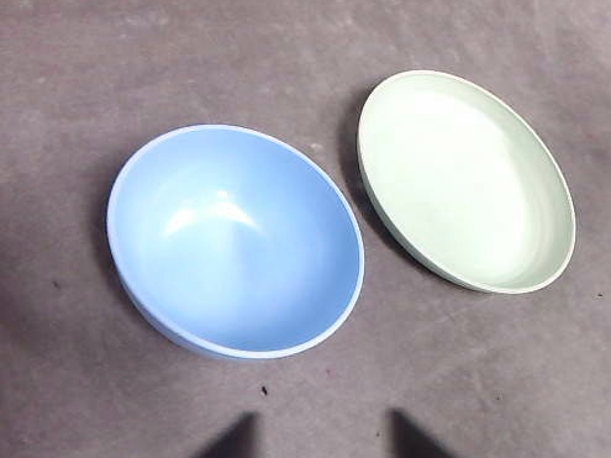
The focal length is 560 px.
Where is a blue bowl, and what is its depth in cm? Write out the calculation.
Location: (235, 241)
Edges: (109, 241), (361, 241)
Size in pixels = 361 - 109 = 252 px
True size ~ 13.9 cm
Depth = focal length * true size / size in pixels = 560 * 13.9 / 252 = 30.9 cm
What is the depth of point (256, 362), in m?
0.327
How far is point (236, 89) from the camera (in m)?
0.402
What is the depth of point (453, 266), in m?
0.416
